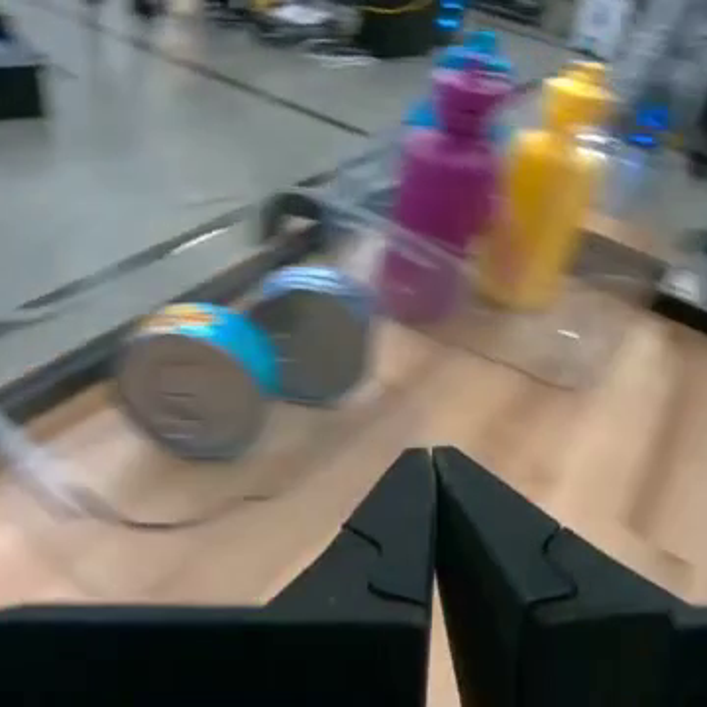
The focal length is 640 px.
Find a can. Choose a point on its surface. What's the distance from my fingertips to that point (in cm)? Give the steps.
Where the fingertips would meet: pixel (433, 471), depth ≈ 11.0 cm
Can: pixel (197, 372), depth ≈ 33.7 cm
Forward = object depth − fingertip depth = 33.7 − 11.0 = 22.7 cm
Right of the fingertips ≈ -10.4 cm
Down from the fingertips ≈ -1.3 cm
Total distance = √(forward² + right² + down²) = √(22.7² + (-10.4)² + (-1.3)²) = 25.0 cm
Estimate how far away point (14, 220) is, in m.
2.123
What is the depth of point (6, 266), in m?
1.920
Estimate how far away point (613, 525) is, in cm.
38.7
